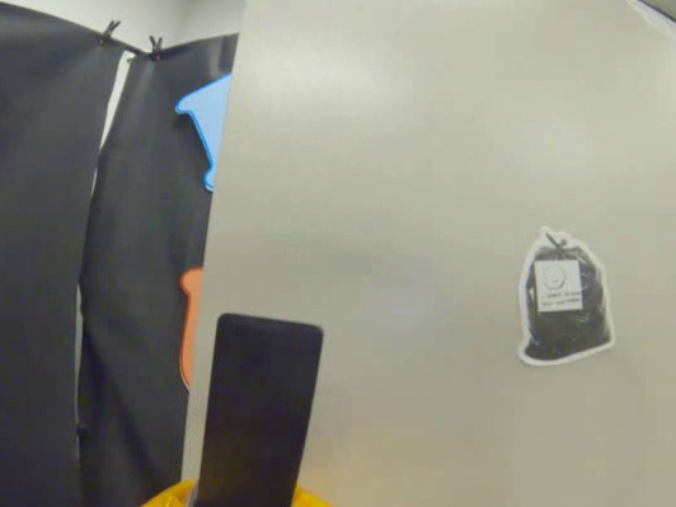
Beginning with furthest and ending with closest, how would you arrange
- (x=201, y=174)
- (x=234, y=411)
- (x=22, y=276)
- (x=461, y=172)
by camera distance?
(x=201, y=174) → (x=22, y=276) → (x=461, y=172) → (x=234, y=411)

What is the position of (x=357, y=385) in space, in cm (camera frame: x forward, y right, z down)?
(14.0, 0.9, 5.3)

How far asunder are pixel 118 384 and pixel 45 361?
17.0cm

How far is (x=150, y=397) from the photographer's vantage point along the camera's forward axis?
2.341 ft

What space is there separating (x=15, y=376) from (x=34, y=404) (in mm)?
82

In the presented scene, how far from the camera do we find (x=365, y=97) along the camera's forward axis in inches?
6.37

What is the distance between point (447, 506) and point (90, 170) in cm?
97.4

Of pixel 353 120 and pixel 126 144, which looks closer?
pixel 353 120

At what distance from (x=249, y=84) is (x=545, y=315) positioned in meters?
0.165

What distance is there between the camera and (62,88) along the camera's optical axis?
0.727m

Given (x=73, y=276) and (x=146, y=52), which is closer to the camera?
(x=73, y=276)

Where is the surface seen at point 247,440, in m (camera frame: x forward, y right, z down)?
(0.103, -0.024, 0.061)

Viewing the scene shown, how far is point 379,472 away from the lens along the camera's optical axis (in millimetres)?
129

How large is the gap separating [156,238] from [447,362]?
31.19 inches

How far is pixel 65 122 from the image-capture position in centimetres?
73.0

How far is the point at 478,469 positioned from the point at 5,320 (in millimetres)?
809

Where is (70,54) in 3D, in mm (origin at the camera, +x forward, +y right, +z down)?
(747, -597, -629)

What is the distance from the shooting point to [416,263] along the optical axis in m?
0.144

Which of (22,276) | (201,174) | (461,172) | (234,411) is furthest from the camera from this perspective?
(201,174)

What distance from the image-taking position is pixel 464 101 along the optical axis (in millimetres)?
154

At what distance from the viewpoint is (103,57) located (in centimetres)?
84.4

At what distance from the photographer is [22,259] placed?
0.619 m

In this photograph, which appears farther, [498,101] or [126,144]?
[126,144]
